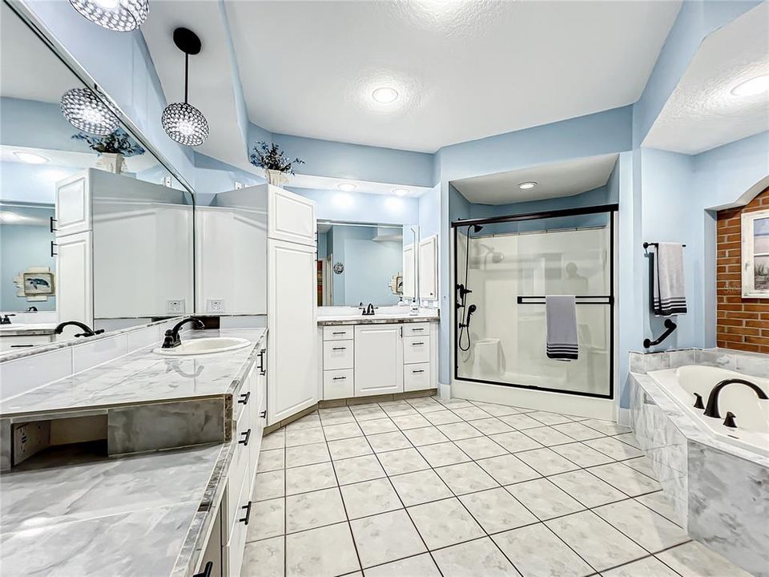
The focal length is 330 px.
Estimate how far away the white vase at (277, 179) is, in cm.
285.0
